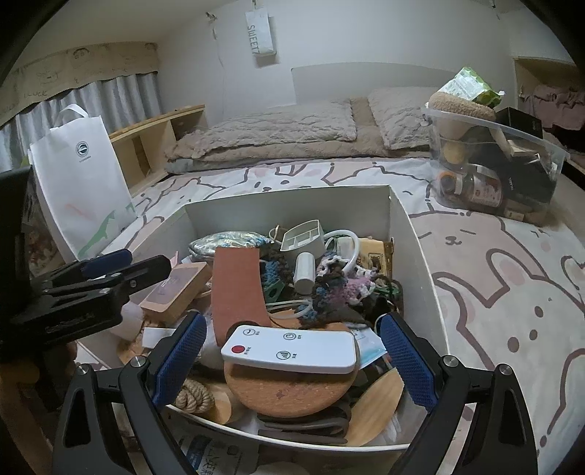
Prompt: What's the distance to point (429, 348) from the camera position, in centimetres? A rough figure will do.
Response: 7 centimetres.

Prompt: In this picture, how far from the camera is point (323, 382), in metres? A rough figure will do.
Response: 0.12 metres.

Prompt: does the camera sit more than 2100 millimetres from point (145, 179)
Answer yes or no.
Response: No.

